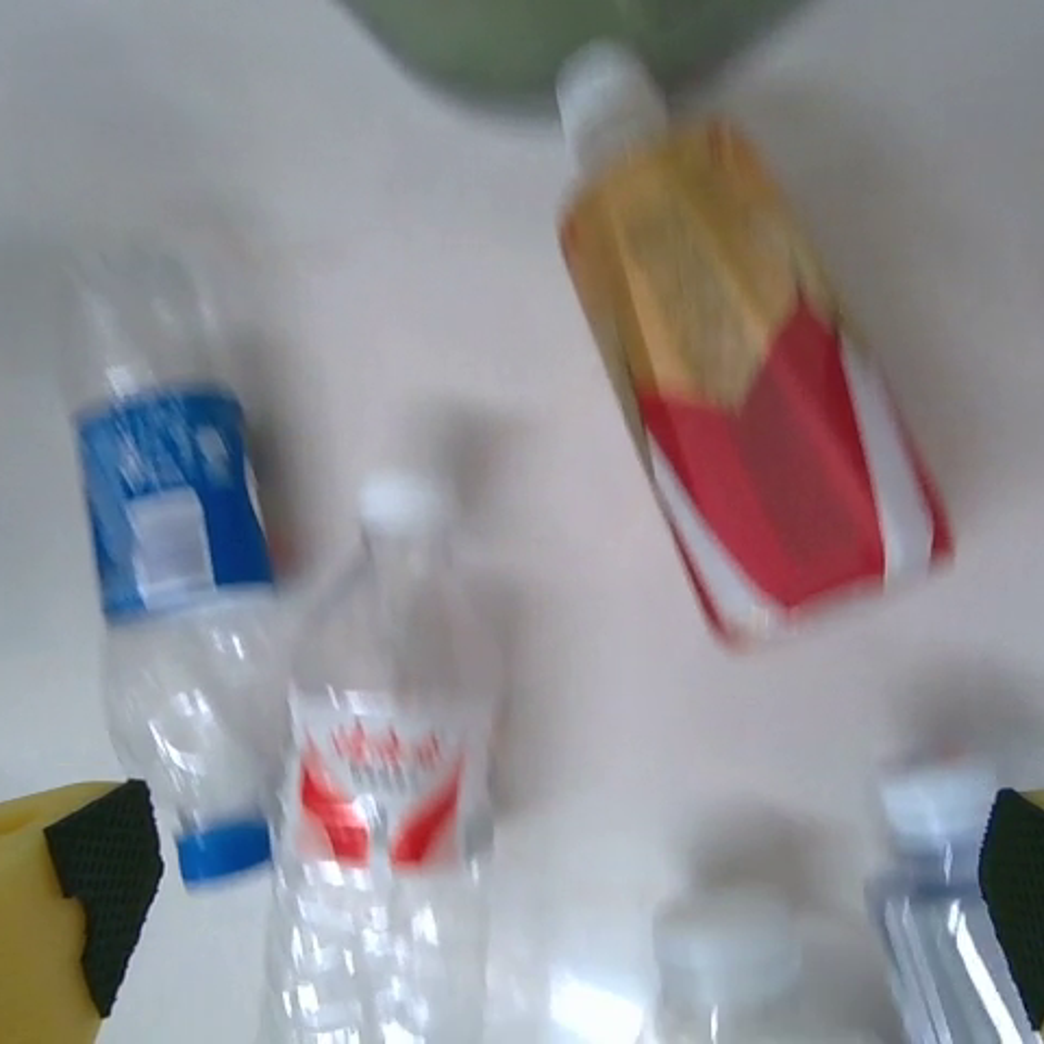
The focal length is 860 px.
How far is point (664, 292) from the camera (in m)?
0.23
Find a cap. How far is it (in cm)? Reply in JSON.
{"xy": [727, 947], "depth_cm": 23.9}
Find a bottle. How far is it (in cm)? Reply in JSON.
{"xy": [379, 912], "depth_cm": 24.3}
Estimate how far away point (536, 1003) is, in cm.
28.1
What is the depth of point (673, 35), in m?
0.27
